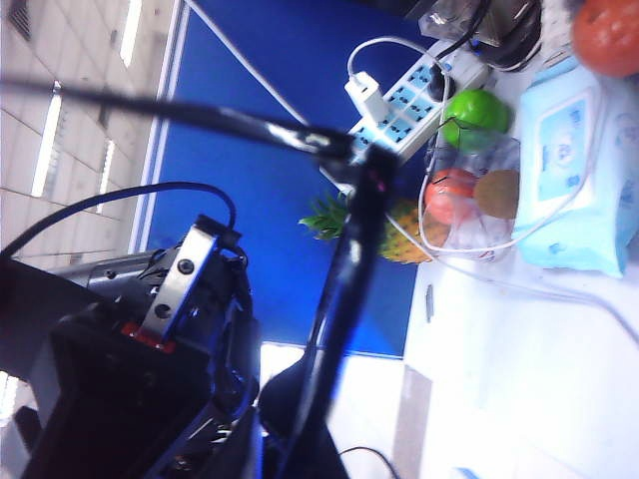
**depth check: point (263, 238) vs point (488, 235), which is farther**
point (263, 238)

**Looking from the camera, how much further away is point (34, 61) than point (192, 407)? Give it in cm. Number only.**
375.0

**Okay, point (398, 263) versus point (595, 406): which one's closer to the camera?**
point (595, 406)

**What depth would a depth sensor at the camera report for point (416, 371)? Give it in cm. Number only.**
72.5

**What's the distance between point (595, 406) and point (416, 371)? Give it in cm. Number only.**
33.6

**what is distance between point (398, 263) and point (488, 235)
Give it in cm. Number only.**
24.0

